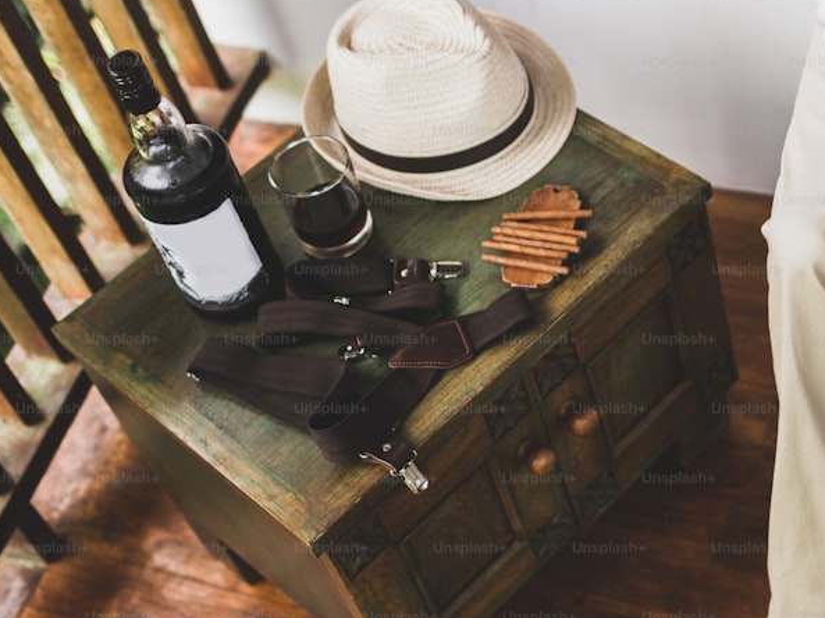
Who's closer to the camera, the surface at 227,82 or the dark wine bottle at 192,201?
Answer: dark wine bottle at 192,201
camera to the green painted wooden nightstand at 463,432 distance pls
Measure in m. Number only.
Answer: 1.880
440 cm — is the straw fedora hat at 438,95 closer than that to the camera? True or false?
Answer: true
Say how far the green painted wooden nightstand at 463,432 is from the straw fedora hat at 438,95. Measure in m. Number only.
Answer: 0.332
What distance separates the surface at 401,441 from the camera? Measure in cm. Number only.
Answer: 182.8
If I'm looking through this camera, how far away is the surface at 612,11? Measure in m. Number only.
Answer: 2.318
